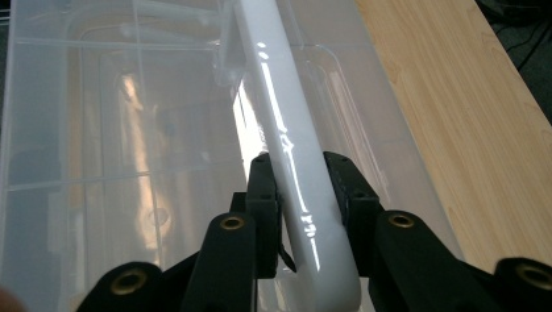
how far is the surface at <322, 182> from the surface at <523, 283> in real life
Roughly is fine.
Approx. 5 centimeters
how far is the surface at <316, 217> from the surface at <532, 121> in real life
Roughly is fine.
Approx. 45 centimeters
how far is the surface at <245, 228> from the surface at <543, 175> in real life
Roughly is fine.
Approx. 44 centimeters
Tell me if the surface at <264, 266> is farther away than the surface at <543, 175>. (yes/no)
No
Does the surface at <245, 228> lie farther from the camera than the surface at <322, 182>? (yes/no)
No
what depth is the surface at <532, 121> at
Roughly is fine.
Approx. 38 centimeters
